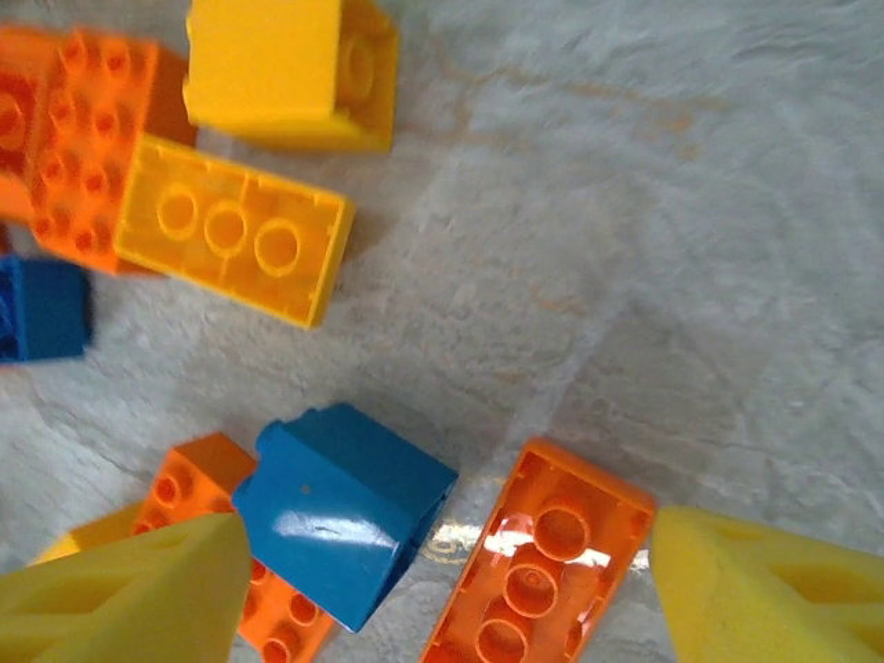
Keeping the yellow lego at (286,72) where it is, which way must the orange lego at (567,531) be moved to reach it, right or left?
left
Where is the blue brick at (339,504) relative to the orange lego at (567,531) in the image, left or right?
left
Is the gripper's fingertip position short of the yellow lego at (286,72) after moving 10 centimeters forward?
no
Would 0.9 centimeters of travel straight ahead put the fingertips short of the blue brick at (339,504)?
yes
